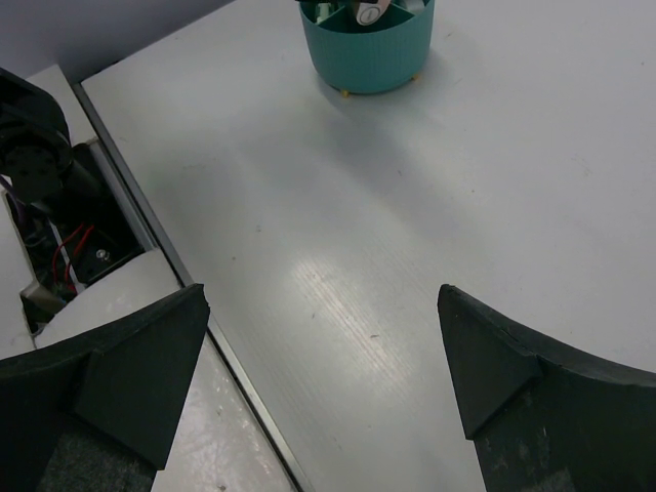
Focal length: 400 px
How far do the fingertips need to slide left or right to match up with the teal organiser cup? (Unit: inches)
1.6 inches to the right.
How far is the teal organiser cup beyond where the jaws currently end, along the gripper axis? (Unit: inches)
13.3 inches.
